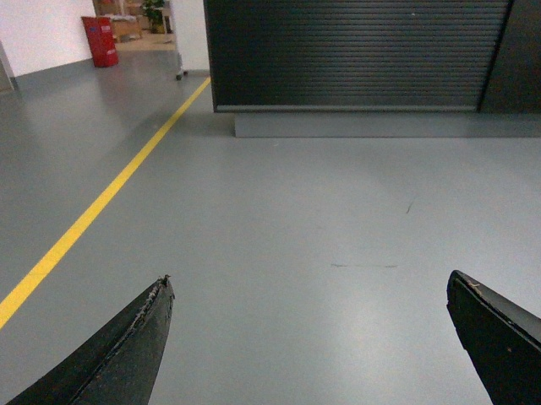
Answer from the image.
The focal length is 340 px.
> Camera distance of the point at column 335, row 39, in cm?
Its depth is about 155.9 cm.
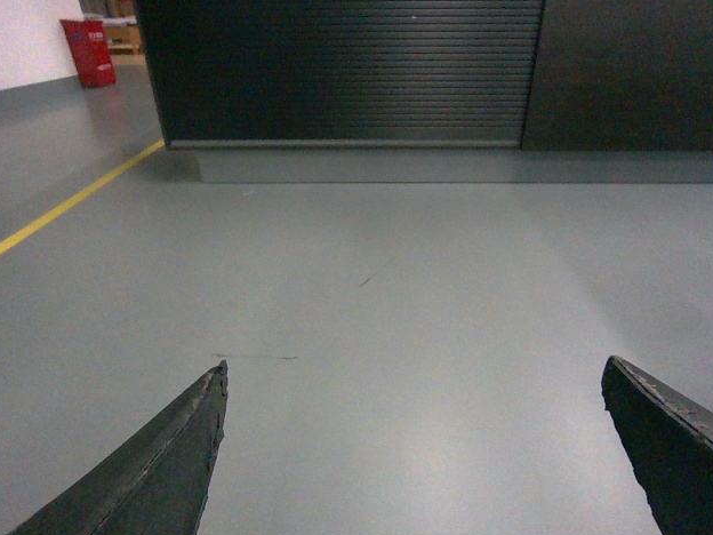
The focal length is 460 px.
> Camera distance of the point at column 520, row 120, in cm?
Its depth is about 163.8 cm.
